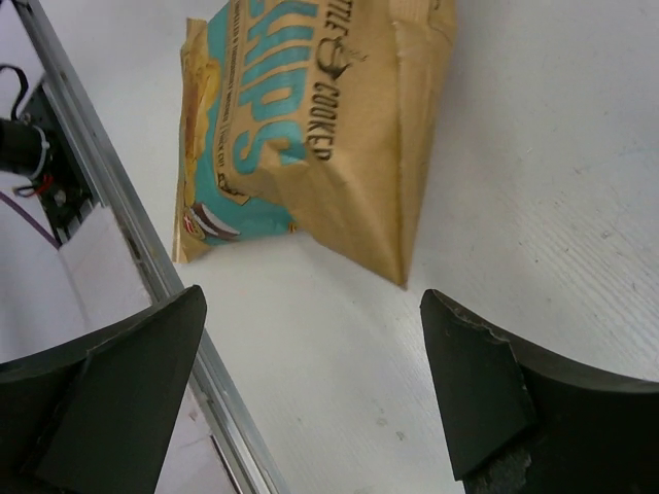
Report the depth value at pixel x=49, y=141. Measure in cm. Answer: Around 50.0 cm.
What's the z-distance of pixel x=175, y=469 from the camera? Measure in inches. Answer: The depth is 14.4 in.
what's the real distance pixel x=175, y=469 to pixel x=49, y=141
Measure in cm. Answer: I get 42.0 cm.
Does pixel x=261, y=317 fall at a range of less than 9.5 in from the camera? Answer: no
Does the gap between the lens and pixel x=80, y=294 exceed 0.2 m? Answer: yes
